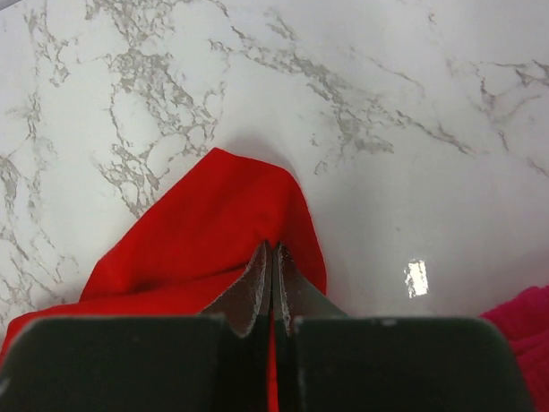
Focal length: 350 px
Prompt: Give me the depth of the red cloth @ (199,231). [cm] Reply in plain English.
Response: Measured from the camera, the red cloth @ (199,231) is 16.6 cm away.

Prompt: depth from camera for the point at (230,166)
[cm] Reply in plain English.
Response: The range from the camera to the point at (230,166) is 15.7 cm.

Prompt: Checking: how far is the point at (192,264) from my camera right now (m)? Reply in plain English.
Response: From the lens, the point at (192,264) is about 0.169 m away.

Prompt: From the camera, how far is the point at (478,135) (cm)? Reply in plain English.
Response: The estimated depth of the point at (478,135) from the camera is 13.4 cm.

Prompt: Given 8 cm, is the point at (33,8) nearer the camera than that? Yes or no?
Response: No

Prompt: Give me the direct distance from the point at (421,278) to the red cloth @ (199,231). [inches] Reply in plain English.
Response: Straight-line distance, the point at (421,278) to the red cloth @ (199,231): 3.9 in.

